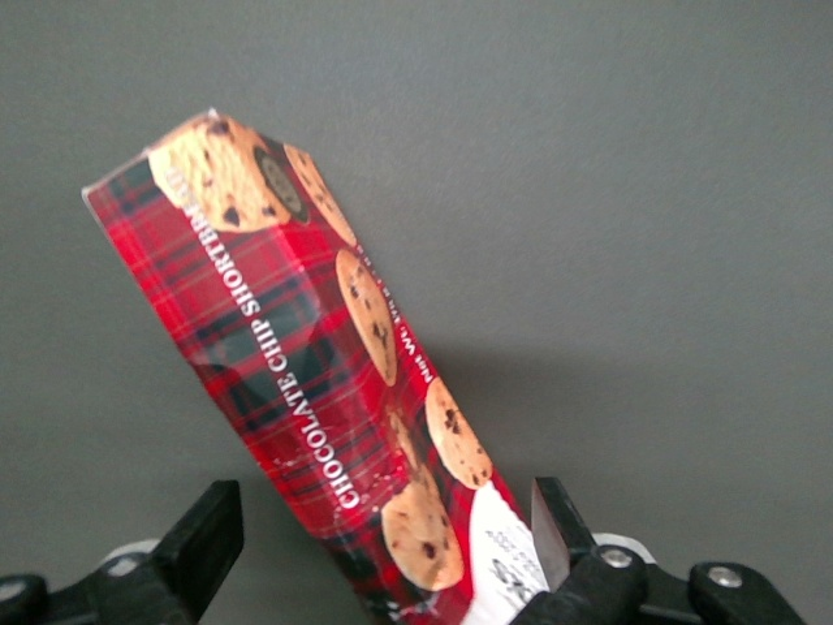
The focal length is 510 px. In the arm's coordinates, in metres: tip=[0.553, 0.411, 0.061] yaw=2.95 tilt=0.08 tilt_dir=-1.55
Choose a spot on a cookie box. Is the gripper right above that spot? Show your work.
Cookie box: at (301, 353)
Going straight down, the gripper lands at: (382, 481)
Error right in the image ≈ -0.015 m
Error up in the image ≈ 0.048 m
Image right, in the arm's axes = (cos(yaw), sin(yaw)) = (cos(2.95), sin(2.95)) = (-0.982, 0.190)
Image up, in the arm's axes = (-sin(yaw), cos(yaw)) = (-0.190, -0.982)
Move = error right × image right + error up × image up = -0.015 × (-0.982, 0.190) + 0.048 × (-0.190, -0.982) = (0.006, -0.050) m
Goal = tip + move = (0.553, 0.411) + (0.006, -0.050) = (0.559, 0.361) m
Length of the move = √(0.006² + (-0.050)²) = 0.050 m
Lined up (within 0.02 m)? 0.050 ≥ 0.02, so no
